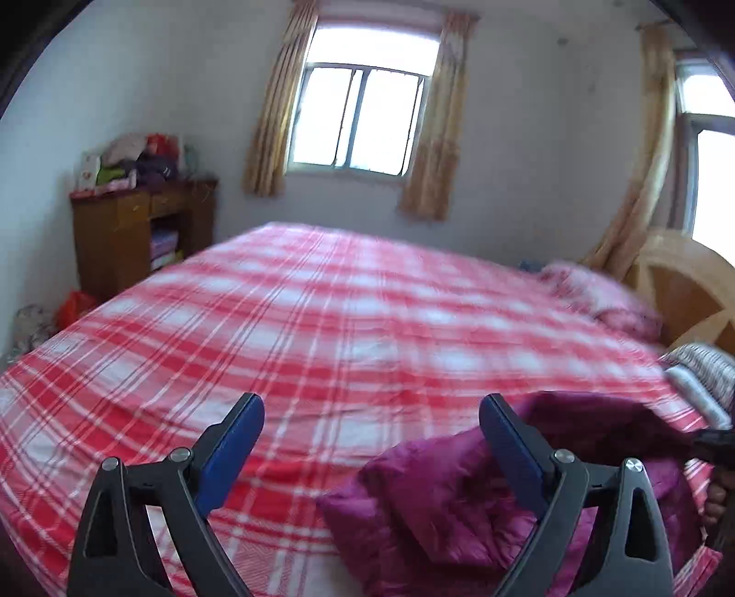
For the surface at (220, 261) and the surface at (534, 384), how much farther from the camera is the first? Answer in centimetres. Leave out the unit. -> 28.2
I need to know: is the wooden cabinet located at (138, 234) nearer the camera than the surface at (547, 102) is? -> yes
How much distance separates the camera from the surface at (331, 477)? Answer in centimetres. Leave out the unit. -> 25.6
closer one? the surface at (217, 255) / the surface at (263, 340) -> surface at (263, 340)
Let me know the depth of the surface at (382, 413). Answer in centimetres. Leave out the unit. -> 35.6
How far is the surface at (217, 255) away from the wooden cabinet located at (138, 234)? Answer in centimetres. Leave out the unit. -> 108.0
